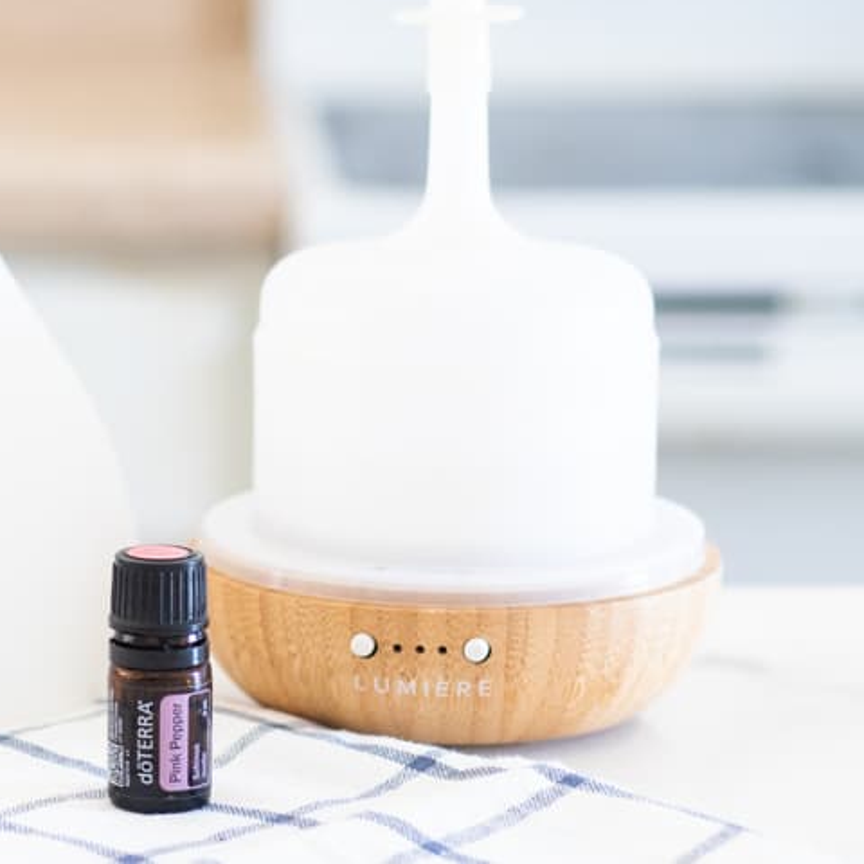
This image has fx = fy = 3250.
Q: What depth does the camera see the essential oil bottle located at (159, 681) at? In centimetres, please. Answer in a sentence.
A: The distance from the camera to the essential oil bottle located at (159, 681) is 68.9 centimetres.
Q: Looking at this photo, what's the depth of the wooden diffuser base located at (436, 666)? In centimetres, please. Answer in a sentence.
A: The range from the camera to the wooden diffuser base located at (436, 666) is 72.7 centimetres.
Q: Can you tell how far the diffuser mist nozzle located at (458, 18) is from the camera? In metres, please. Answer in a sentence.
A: Relative to the camera, the diffuser mist nozzle located at (458, 18) sits at a depth of 0.747 metres.
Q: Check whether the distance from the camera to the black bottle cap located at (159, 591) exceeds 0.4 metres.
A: yes
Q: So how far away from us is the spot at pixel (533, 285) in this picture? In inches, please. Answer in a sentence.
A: The spot at pixel (533, 285) appears at a camera distance of 28.7 inches.
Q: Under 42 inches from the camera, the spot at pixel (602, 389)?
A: yes
